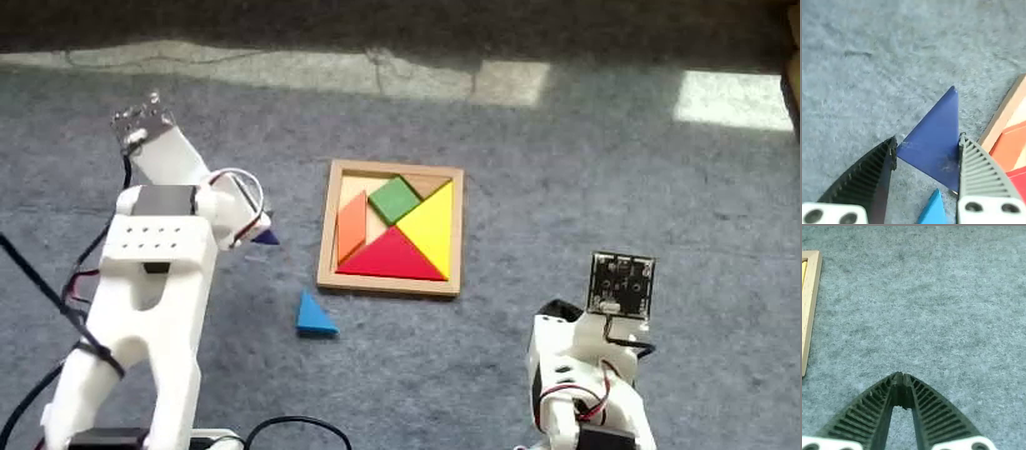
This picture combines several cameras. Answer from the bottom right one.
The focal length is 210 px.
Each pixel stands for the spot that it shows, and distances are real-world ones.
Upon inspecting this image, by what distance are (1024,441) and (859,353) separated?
0.14m

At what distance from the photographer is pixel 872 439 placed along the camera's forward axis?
80mm

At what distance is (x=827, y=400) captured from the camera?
6.14 inches

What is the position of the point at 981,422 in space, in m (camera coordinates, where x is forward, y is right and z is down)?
(0.151, 0.049, 0.061)

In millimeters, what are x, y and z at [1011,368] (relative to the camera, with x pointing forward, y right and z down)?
(167, 78, 25)

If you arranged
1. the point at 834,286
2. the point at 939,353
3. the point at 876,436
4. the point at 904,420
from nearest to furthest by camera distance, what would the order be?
the point at 876,436 → the point at 904,420 → the point at 939,353 → the point at 834,286

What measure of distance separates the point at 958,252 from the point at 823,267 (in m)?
0.14

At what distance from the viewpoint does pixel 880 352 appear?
0.17 metres

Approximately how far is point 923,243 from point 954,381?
145 mm

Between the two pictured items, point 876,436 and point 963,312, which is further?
point 963,312

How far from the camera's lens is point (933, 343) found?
0.17 metres

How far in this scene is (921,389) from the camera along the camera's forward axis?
113mm

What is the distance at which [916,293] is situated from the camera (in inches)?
7.69

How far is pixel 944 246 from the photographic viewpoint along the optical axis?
22.0 centimetres

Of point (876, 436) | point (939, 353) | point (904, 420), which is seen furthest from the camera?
point (939, 353)

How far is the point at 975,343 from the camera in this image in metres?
0.18

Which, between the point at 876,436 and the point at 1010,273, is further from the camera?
the point at 1010,273

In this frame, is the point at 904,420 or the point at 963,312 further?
the point at 963,312

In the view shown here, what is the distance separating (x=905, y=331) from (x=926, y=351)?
25 millimetres

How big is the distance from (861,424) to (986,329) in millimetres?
132

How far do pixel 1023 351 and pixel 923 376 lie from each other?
0.09m

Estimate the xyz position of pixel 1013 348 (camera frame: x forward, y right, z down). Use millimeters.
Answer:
(174, 83, 8)

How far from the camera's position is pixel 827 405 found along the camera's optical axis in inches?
6.09
